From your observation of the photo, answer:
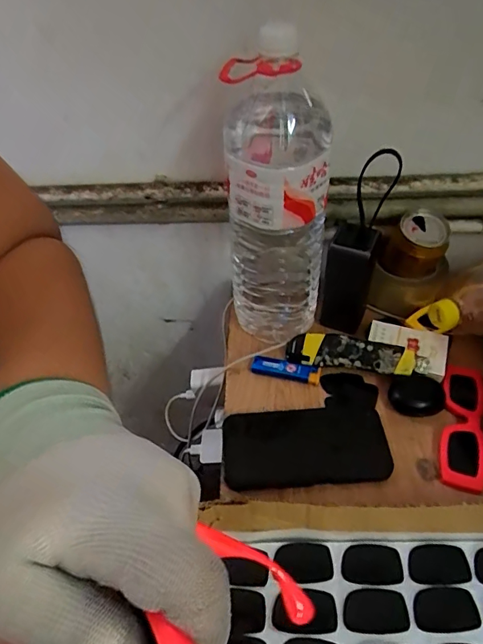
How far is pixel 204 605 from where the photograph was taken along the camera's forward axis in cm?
13.3

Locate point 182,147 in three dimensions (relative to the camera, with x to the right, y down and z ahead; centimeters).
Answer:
(-7.0, -20.8, 54.2)

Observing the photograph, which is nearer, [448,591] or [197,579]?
[197,579]

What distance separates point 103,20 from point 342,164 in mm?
296

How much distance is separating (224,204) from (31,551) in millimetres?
468

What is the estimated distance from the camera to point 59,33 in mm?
477

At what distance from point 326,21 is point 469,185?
27.3cm

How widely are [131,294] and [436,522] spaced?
1.746 feet

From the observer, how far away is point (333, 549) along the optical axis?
1.292 ft

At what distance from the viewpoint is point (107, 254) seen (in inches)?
27.11

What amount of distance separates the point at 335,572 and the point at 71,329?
0.943 ft

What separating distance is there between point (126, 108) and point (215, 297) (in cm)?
28.7

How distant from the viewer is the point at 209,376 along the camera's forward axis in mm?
598

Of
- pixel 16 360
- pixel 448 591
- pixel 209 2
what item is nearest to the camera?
pixel 16 360

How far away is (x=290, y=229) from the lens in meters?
0.446

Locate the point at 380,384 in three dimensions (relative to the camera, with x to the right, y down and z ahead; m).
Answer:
(0.160, 0.072, 0.522)

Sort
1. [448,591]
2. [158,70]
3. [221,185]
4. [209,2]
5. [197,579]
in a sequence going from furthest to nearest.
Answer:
[221,185] > [158,70] > [209,2] > [448,591] > [197,579]

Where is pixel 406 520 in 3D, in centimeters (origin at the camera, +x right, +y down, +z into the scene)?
(13.8, 16.5, 37.9)

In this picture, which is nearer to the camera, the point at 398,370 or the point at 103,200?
the point at 398,370

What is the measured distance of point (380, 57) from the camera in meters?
0.518

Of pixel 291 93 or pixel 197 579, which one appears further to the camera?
pixel 291 93

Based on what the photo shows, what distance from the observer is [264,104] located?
0.410 metres

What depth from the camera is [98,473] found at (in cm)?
16.8
